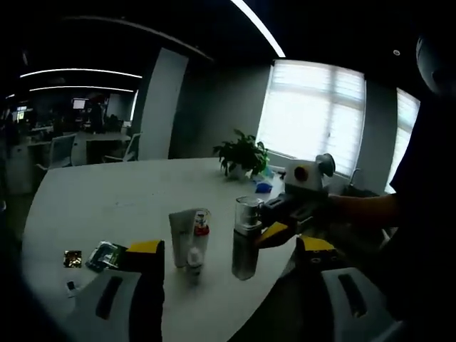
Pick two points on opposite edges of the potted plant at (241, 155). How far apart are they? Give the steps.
True size ≈ 32.6 cm
Edge pixels: (229, 141), (256, 174)
Apparent size = sqrt((256 - 229)^2 + (174 - 141)^2) = 43 px
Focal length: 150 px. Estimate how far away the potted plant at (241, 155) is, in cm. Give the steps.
Depth = focal length * true size / apparent size = 150 * 32.6 / 43 = 113.7 cm
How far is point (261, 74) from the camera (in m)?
2.374
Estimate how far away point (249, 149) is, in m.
1.051
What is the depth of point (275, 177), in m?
1.468
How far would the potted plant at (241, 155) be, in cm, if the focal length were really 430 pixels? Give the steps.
Depth = focal length * true size / apparent size = 430 * 32.6 / 43 = 326.0 cm
